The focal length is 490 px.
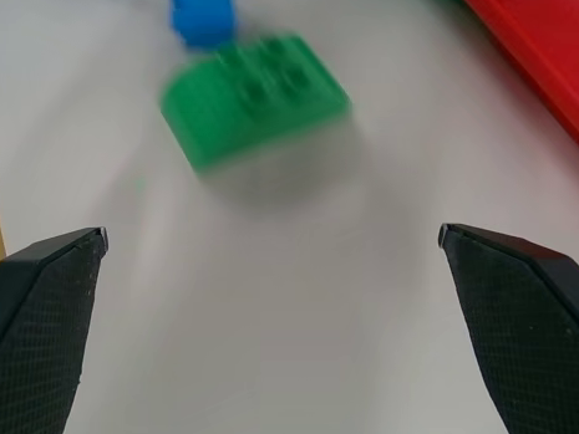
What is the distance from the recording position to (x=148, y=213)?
161mm

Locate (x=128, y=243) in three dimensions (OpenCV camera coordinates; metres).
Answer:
(-0.052, 0.008, 0.156)

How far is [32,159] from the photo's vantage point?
0.543 ft

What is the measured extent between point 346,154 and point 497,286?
102mm

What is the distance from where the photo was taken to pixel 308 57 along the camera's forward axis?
7.14 inches

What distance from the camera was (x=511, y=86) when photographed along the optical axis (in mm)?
203

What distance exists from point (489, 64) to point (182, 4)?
128 millimetres

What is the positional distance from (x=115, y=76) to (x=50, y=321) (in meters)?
0.14

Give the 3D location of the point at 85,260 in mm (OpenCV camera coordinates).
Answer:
(-38, 8, 90)

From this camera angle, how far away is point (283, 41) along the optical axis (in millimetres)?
180

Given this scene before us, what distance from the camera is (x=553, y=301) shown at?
0.236ft

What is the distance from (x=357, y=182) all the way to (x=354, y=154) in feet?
0.04

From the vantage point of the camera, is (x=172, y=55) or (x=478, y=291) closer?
(x=478, y=291)

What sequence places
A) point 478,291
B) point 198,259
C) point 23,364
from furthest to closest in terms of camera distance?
point 198,259, point 478,291, point 23,364

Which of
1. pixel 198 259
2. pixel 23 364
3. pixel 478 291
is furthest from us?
pixel 198 259

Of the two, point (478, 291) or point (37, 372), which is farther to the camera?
point (478, 291)

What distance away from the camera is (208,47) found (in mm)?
196

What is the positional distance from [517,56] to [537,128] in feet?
0.09

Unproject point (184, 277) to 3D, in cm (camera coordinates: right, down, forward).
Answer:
(-3.3, 1.9, 15.2)

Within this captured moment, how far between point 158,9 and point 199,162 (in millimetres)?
84

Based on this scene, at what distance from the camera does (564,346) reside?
0.07 meters

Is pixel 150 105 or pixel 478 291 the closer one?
pixel 478 291

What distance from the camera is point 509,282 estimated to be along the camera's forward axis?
8.3cm
